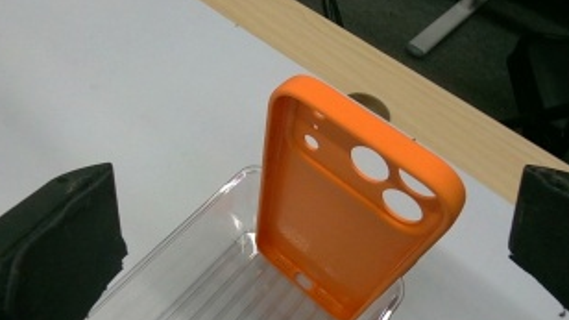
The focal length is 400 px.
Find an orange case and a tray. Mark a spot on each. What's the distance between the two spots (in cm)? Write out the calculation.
Orange case: pixel (342, 239), depth ≈ 19.3 cm
Tray: pixel (204, 313), depth ≈ 23.8 cm
Difference across the image ≈ 9.2 cm
Depth difference = 23.8 - 19.3 = 4.5 cm
Total distance = √(difference across the image² + depth difference²) = √(9.2² + 4.5²) = 10.2 cm
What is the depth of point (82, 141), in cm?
30.2
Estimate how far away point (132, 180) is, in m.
0.29
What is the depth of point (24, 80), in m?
0.33
